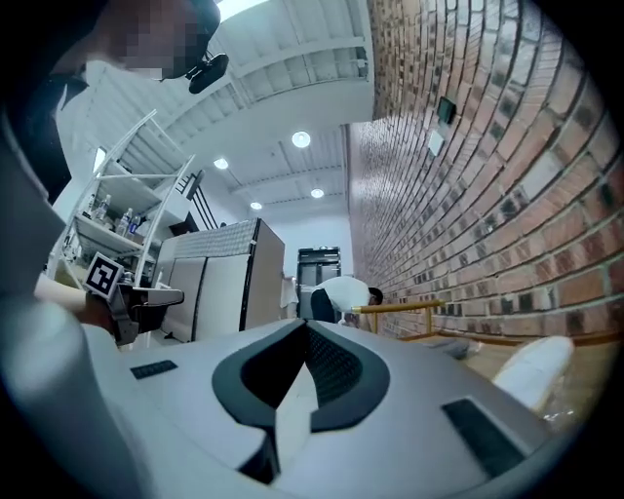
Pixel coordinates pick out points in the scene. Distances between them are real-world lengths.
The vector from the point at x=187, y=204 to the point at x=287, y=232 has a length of 4272 millimetres.
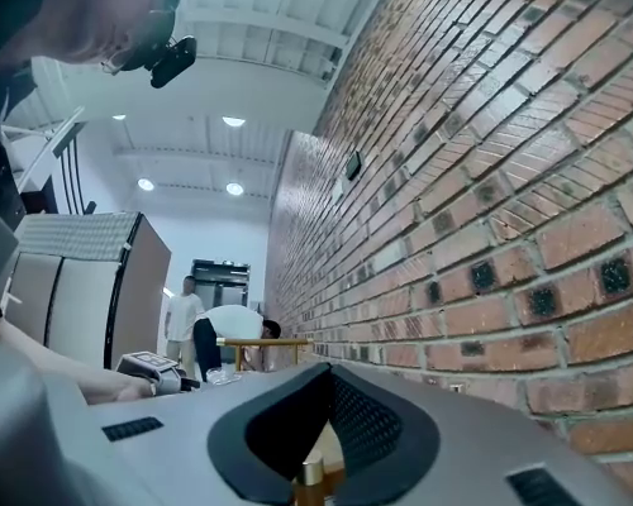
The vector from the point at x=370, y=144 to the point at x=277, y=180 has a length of 5304 millimetres.
